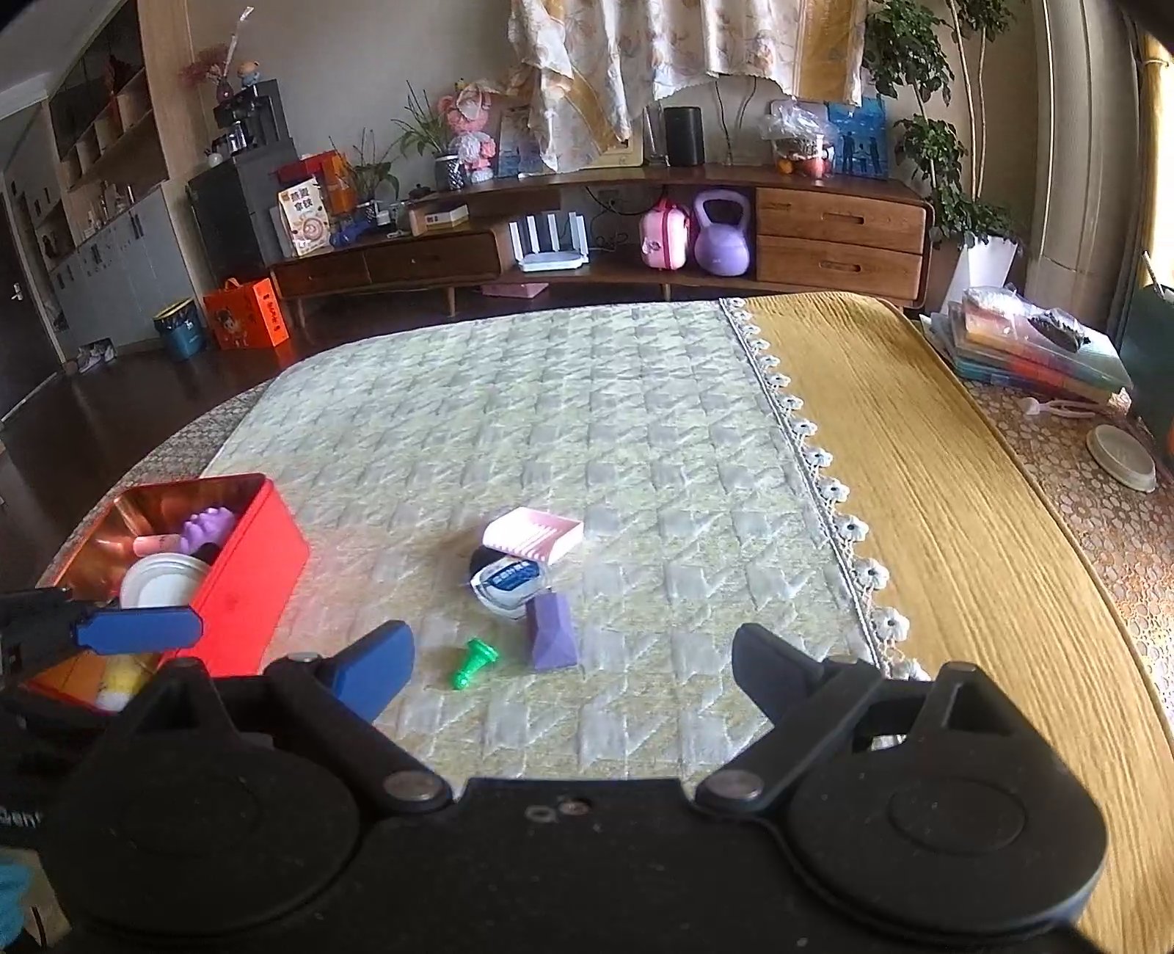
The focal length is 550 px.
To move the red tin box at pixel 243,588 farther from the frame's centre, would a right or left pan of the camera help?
right
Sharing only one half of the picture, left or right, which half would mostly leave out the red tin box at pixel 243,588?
right
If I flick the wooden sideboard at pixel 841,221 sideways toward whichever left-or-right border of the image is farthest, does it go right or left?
left
